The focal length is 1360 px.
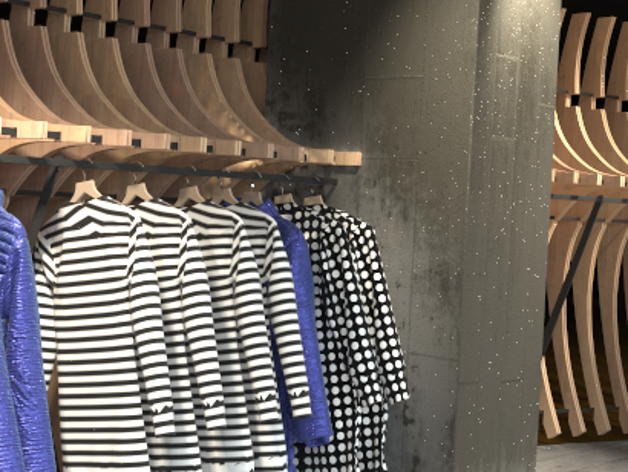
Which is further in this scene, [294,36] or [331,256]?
[294,36]

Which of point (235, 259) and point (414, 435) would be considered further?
point (414, 435)

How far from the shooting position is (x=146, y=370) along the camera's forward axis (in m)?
4.43

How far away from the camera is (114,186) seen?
5.54m

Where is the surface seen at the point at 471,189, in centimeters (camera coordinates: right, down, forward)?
(62, -18, 535)

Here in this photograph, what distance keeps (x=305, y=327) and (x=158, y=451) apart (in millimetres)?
750

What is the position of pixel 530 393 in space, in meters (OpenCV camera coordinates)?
(0.92, 0.67, 5.78)

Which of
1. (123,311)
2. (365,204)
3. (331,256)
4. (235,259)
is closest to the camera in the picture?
(123,311)

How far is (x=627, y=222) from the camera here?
7.99m

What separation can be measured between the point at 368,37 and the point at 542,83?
77 centimetres

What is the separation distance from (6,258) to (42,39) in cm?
139

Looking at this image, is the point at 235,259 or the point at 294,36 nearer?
the point at 235,259

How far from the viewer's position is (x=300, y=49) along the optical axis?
591cm

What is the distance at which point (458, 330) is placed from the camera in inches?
211

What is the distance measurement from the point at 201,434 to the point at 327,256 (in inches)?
33.1

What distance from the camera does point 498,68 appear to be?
17.9 feet

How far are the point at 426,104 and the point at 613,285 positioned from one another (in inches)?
121

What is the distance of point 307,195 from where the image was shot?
19.3 feet

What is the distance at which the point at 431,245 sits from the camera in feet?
17.9

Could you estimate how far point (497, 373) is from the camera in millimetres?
5570

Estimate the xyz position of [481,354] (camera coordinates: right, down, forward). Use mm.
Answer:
(676, 477, 5477)

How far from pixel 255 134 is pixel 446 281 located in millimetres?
1076

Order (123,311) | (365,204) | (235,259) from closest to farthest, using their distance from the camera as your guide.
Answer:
(123,311)
(235,259)
(365,204)
